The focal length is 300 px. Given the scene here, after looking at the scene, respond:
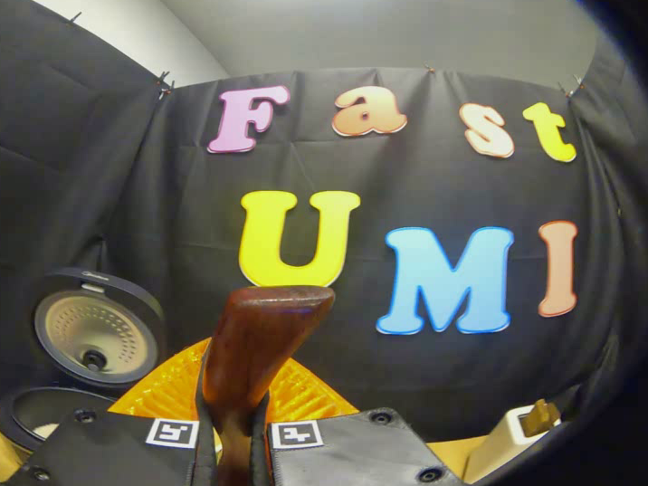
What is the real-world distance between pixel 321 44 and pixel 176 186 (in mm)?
1901

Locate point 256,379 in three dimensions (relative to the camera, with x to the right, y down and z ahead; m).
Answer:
(-0.018, 0.050, 0.081)

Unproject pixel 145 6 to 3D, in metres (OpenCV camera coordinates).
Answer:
(-1.029, -1.838, 1.022)

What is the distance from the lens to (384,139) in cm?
83.0

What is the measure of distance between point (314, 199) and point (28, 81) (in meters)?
1.132

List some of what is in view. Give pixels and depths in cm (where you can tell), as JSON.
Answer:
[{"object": "open rice cooker", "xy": [60, 403]}, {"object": "spoon handle", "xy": [255, 347], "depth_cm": 7.7}, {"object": "chopstick holder", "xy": [509, 437]}]

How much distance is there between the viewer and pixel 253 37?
5.625ft

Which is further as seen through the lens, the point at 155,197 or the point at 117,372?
the point at 155,197

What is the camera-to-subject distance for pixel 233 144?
875 mm

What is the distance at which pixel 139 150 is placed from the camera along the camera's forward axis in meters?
0.852

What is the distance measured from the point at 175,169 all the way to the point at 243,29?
1774mm

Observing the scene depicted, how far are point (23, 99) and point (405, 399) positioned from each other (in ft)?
5.212

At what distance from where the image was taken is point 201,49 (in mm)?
1740

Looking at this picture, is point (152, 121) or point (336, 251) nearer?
point (336, 251)

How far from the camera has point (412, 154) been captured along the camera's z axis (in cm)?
80.9

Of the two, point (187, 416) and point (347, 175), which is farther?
point (347, 175)

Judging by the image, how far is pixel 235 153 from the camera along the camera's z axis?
0.868 meters

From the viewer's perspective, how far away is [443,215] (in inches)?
29.37
